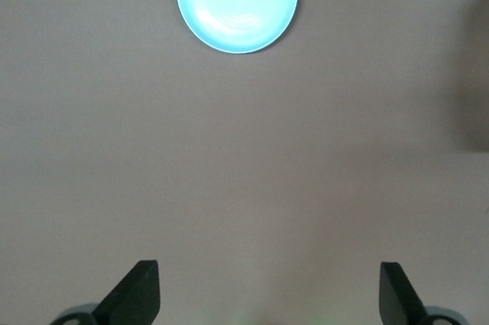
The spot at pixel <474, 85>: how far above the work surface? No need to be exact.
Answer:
0.00 m.
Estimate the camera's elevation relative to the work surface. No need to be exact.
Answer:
0.61 m.
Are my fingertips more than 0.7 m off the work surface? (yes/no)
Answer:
No.
